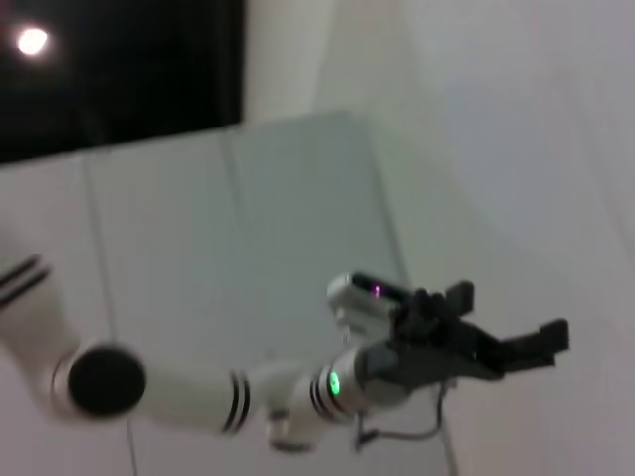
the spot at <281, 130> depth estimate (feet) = 5.4
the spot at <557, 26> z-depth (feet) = 2.5
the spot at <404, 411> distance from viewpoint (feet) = 4.9
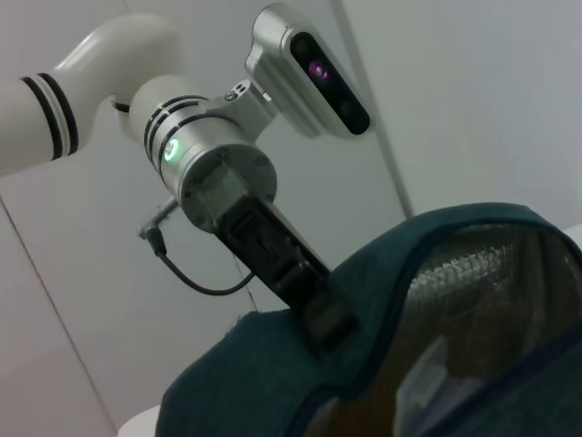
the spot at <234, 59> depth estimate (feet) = 4.8
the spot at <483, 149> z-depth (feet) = 3.5
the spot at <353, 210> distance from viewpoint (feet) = 5.1
